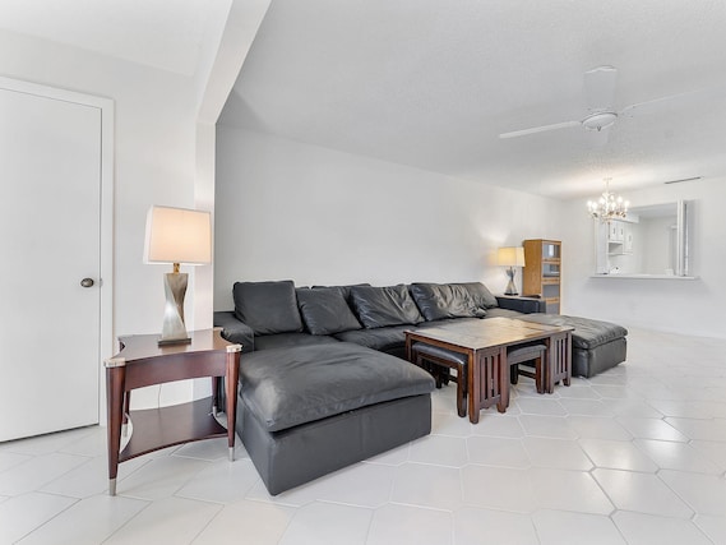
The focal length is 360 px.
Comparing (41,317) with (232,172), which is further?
(232,172)

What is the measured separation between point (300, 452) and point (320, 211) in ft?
8.61

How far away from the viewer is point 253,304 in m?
3.01

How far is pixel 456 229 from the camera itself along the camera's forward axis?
499cm

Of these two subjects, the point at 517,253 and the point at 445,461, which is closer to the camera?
the point at 445,461

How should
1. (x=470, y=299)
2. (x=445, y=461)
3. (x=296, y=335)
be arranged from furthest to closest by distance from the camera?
(x=470, y=299) > (x=296, y=335) > (x=445, y=461)

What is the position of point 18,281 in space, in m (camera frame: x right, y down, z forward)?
(-1.96, 0.05, 2.12)

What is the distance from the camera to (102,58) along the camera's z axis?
2290 millimetres

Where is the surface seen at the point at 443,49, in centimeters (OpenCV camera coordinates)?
(46, -127, 200)

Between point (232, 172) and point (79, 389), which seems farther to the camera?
point (232, 172)

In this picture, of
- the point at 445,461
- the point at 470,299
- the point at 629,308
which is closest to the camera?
the point at 445,461

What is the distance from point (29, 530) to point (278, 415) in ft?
3.25

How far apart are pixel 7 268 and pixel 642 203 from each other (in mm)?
7298

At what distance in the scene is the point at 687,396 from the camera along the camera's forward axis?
265 cm

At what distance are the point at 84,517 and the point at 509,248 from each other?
5195 mm

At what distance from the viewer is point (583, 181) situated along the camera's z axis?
16.4 ft

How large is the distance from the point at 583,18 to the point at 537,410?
2365 millimetres

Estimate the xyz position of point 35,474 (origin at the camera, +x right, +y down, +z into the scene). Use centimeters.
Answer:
(-160, 98, 181)

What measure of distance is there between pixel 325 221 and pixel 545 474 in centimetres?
293

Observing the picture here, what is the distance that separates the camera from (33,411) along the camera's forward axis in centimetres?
216

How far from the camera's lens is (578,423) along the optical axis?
2.26 meters

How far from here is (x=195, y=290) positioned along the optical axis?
2.48 metres

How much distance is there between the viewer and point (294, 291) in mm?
3266
